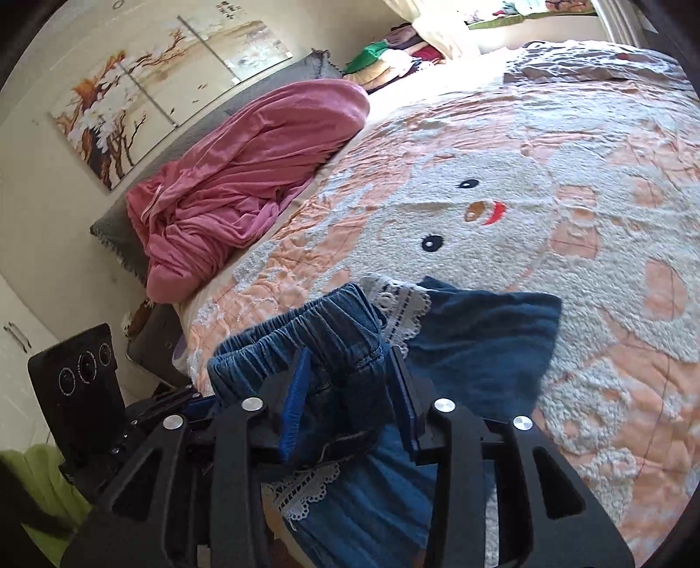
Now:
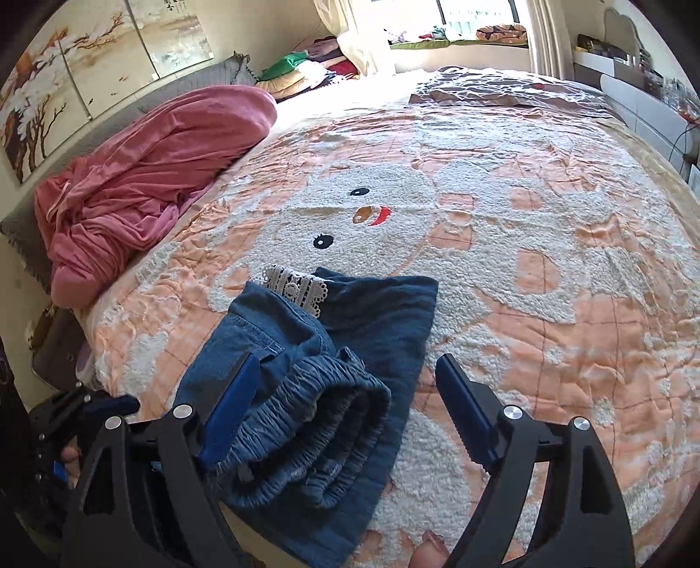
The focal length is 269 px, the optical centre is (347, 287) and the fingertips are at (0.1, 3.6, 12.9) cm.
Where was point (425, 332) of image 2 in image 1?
[542, 367]
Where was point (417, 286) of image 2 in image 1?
[536, 306]
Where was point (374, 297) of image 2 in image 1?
[484, 316]
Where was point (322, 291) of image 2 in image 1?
[424, 303]
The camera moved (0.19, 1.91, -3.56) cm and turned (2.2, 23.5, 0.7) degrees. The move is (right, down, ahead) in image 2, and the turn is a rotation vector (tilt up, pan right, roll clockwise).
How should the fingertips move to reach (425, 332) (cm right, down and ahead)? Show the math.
Same point in image 1: (542, 367)
Lens distortion: too large to triangulate
Depth ≈ 18.4 cm
Right of the camera ≈ 5.5 cm
Down from the camera ≈ 3.2 cm
From the fingertips = (right, down, depth) - fingertips = (5.5, 3.2, 18.4) - (0.1, 3.6, 12.9) = (5.4, -0.4, 5.5) cm
Would closing now pinch that exact spot? no
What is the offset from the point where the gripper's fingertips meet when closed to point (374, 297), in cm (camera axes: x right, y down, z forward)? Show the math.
Same point in image 1: (484, 316)
Lens distortion: too large to triangulate
Depth ≈ 20.7 cm
Right of the camera = (x - centre x) * depth / focal length = (374 - 347) * 20.7 / 269 = 2.1 cm
Down from the camera = (y - centre y) * depth / focal length = (297 - 287) * 20.7 / 269 = 0.8 cm
From the fingertips = (right, down, depth) - fingertips = (2.1, 0.8, 20.7) - (0.1, 3.6, 12.9) = (2.0, -2.8, 7.8) cm
Would closing now pinch that exact spot? no
